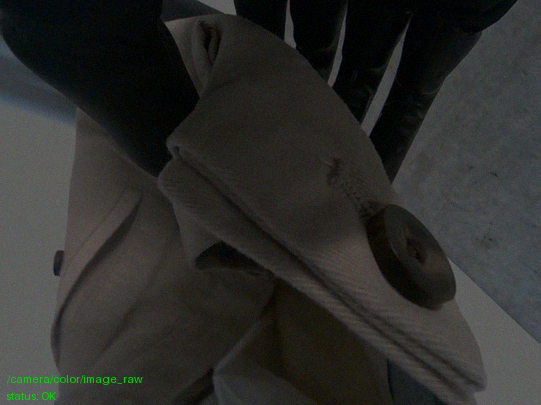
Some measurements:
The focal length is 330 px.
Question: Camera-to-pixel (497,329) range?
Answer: about 20.2 inches

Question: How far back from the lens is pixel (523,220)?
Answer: about 22.3 inches

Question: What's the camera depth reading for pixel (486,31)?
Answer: about 22.9 inches

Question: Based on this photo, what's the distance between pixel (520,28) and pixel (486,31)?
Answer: about 1.9 inches

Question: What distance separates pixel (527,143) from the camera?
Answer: about 21.9 inches

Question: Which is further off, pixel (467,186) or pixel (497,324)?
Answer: pixel (467,186)

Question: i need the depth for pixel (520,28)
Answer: about 21.7 inches

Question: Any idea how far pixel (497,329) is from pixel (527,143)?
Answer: about 12.2 inches

